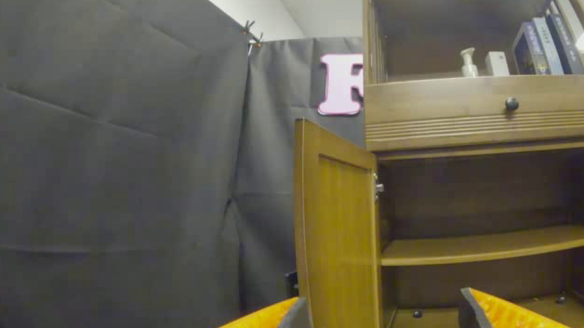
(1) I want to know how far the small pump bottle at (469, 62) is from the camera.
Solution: Looks like 73.7 centimeters.
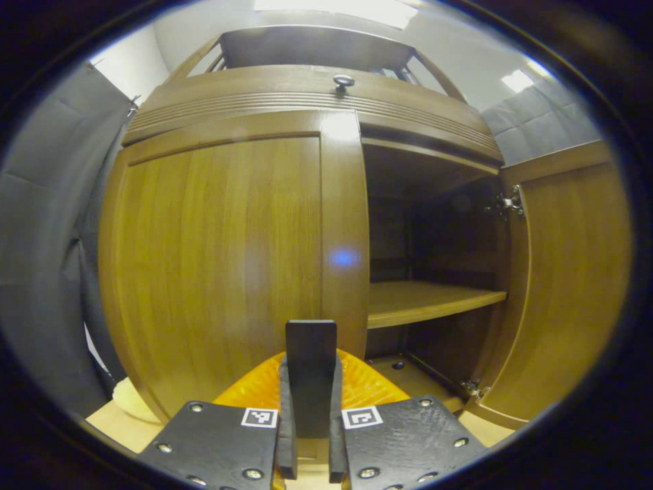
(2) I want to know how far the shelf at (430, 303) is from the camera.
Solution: Looks like 28.4 centimeters.
